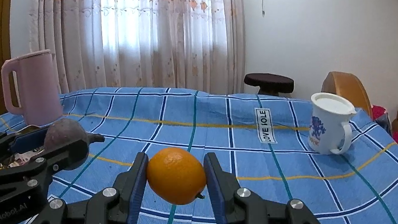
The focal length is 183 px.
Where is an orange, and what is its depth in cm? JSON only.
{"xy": [177, 175], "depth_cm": 10.1}
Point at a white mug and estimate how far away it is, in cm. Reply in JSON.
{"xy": [329, 127], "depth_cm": 23.6}
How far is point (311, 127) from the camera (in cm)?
28.2
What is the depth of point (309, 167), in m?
0.230
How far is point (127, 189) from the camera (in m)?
0.080
